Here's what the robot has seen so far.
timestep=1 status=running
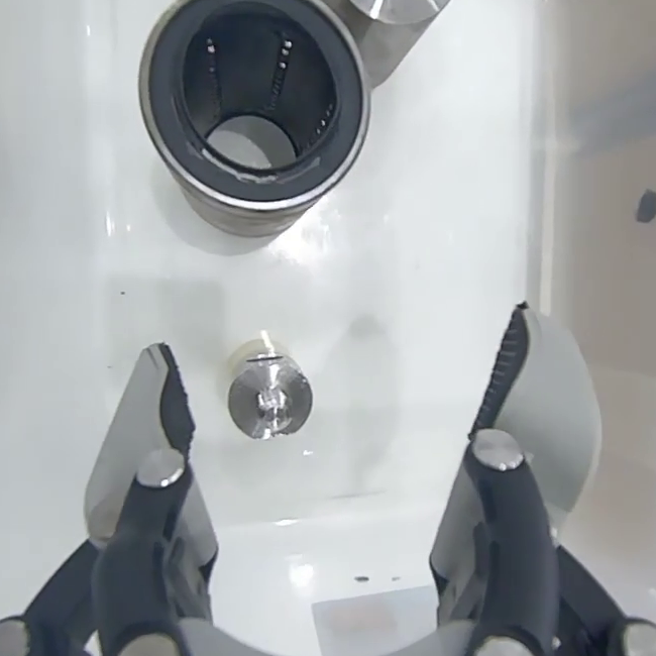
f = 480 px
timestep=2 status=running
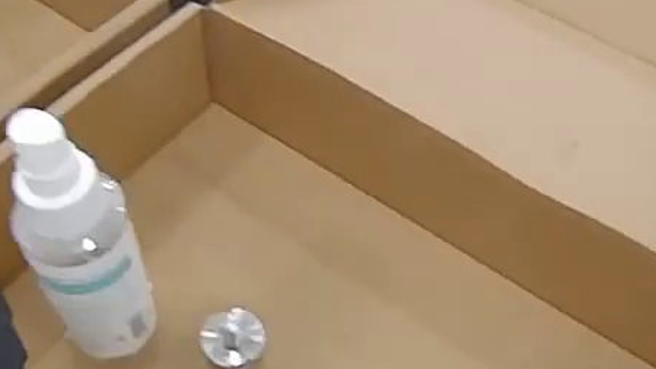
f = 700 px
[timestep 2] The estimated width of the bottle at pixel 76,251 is 0.038 m.
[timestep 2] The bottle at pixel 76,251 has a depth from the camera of 0.243 m.
